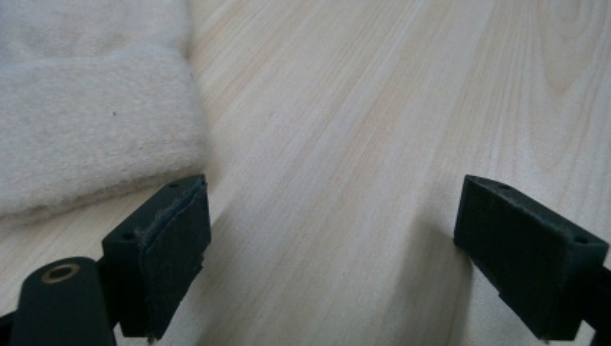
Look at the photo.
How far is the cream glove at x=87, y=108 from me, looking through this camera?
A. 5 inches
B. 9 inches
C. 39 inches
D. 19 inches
A
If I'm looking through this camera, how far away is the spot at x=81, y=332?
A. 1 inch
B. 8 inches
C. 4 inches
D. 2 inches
D
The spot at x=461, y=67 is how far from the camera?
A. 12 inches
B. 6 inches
B
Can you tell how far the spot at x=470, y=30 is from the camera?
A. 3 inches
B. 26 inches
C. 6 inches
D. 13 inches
C
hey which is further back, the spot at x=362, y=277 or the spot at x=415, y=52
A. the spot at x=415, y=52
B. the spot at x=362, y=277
A
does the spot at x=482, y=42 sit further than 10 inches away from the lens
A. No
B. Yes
A
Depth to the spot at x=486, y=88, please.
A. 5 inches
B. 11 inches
A
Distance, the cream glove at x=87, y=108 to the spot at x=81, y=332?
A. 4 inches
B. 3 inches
A
